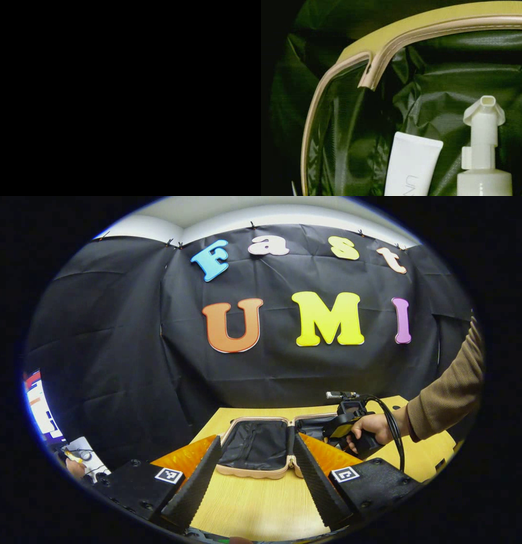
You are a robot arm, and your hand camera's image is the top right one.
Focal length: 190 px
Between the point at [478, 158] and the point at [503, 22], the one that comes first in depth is the point at [478, 158].
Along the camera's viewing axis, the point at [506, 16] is 18 cm out.
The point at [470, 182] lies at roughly 9 cm from the camera.
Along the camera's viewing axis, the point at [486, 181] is 8 cm out.
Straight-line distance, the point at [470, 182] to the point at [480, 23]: 20 cm.
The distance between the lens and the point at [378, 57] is 27 cm.
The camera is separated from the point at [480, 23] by 20 cm.
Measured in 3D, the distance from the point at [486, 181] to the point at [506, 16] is 21 cm.
